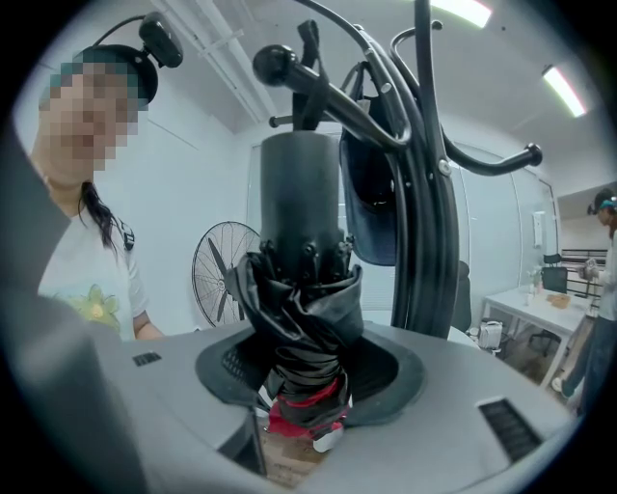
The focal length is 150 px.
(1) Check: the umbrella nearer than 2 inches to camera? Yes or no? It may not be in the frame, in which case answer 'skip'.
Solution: No
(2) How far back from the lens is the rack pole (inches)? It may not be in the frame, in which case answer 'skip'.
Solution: 3.6
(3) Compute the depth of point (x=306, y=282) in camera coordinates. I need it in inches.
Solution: 3.0
